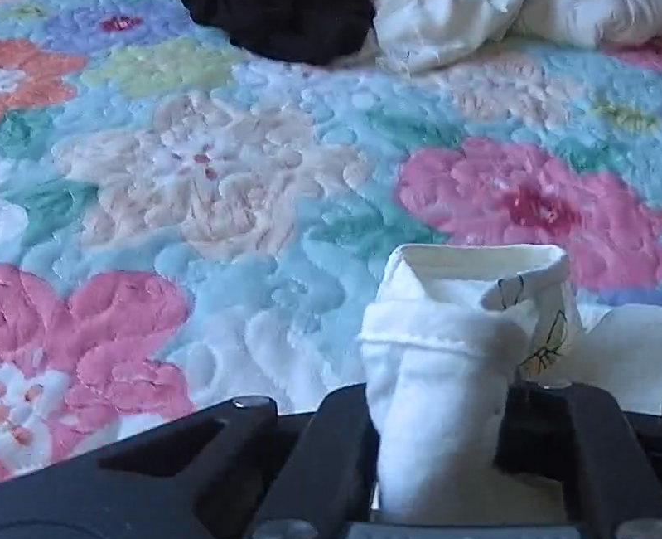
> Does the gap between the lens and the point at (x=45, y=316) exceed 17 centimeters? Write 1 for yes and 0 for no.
1
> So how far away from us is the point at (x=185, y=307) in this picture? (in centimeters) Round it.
around 26 centimeters
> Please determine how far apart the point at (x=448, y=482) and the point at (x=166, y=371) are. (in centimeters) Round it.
around 17 centimeters
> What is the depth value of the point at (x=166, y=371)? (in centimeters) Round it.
around 23 centimeters
